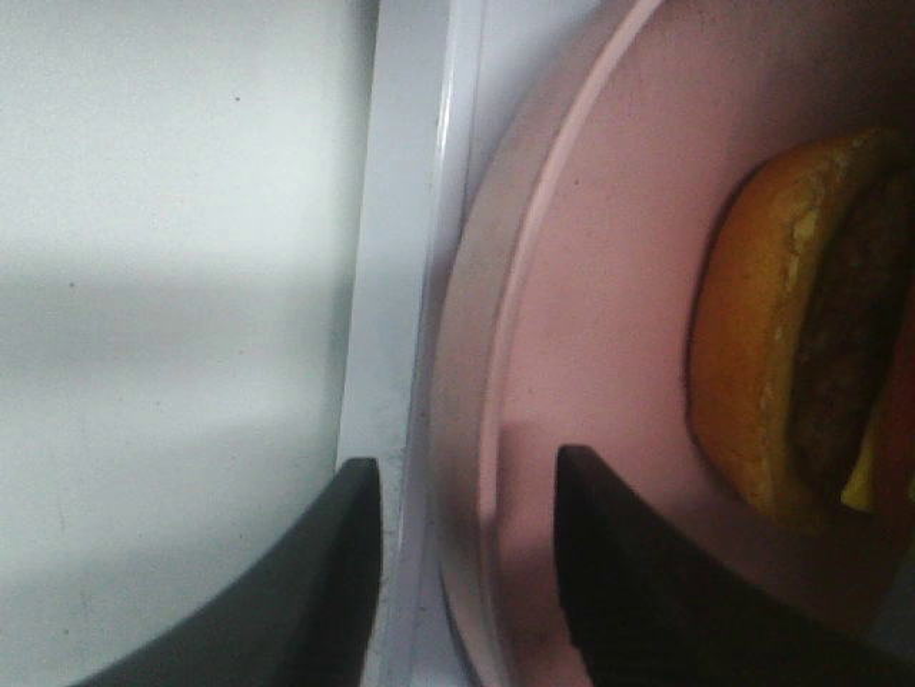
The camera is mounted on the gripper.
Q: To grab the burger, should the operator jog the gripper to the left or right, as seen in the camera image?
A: right
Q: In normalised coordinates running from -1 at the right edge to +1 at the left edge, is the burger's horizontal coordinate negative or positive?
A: negative
